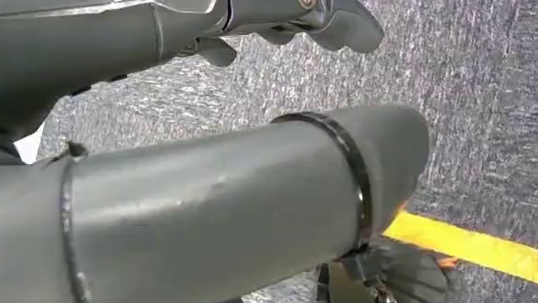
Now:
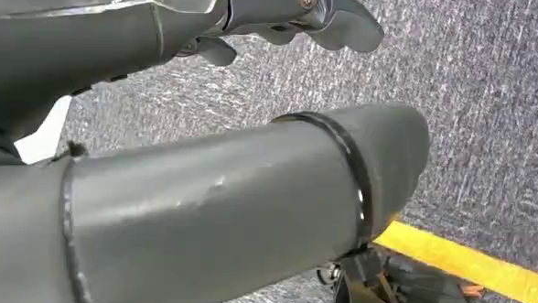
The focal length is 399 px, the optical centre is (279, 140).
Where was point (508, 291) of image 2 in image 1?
[480, 259]
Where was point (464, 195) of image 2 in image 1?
[434, 172]
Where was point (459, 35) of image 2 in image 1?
[419, 23]
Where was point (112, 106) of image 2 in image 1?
[90, 117]
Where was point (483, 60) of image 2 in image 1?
[442, 45]
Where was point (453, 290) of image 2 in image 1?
[429, 264]
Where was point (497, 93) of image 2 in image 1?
[457, 75]
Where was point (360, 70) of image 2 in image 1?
[328, 63]
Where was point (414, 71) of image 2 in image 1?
[380, 60]
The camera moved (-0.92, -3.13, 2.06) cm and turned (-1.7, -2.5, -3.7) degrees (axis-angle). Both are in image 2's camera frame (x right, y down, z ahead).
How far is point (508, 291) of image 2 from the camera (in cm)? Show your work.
Match in image 1: (480, 259)
Lens distortion: small
Without the rotation = (480, 259) rotated by (1.7, 2.5, 3.7) degrees = (492, 262)
Shift in y = 262 - 291 = -29 px
Pixels from centre = 262 - 140 = 122 px
Depth = (focal length * move down - pixels from centre * move ahead) / shift = (399 * (-3.13) - 122 * 2.06) / (-29) = (-1248.87 - 251.32) / (-29) = -1500.19 / (-29) = 51.7 cm
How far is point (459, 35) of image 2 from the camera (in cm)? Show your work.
Match in image 1: (419, 23)
Lens distortion: small
Without the rotation = (419, 23) rotated by (1.7, 2.5, 3.7) degrees = (448, 18)
Shift in y = 18 - 35 = -17 px
Pixels from centre = 18 - 140 = -122 px
Depth = (focal length * move down - pixels from centre * move ahead) / shift = (399 * (-3.13) - (-122) * 2.06) / (-17) = (-1248.87 - (-251.32)) / (-17) = -997.55 / (-17) = 58.7 cm
